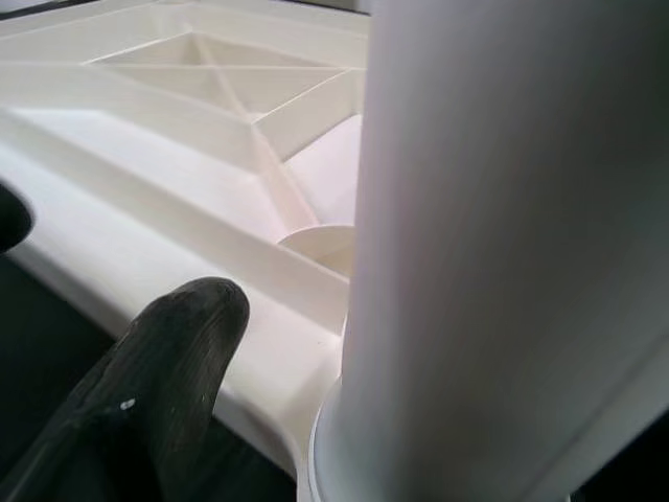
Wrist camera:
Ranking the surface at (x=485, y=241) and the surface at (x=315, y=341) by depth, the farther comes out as the surface at (x=315, y=341).
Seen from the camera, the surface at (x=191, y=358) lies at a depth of seven centimetres.
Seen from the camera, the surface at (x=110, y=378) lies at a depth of six centimetres.
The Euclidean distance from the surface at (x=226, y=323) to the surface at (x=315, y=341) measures four centimetres.
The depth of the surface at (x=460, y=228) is seven centimetres.
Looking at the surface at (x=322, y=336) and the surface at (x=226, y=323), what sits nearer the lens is the surface at (x=226, y=323).
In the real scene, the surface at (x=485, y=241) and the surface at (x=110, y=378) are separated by six centimetres, point to point.
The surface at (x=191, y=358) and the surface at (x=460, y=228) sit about five centimetres from each other.
